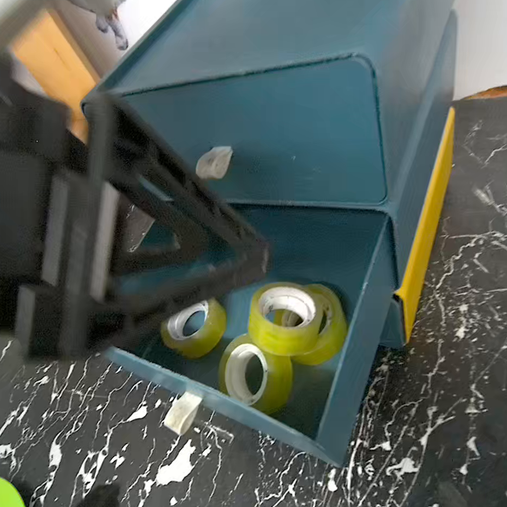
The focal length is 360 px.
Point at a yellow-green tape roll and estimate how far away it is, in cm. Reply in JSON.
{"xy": [199, 343], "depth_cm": 27.4}
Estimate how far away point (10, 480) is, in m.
0.378
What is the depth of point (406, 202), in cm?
21.3
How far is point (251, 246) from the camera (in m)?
0.160
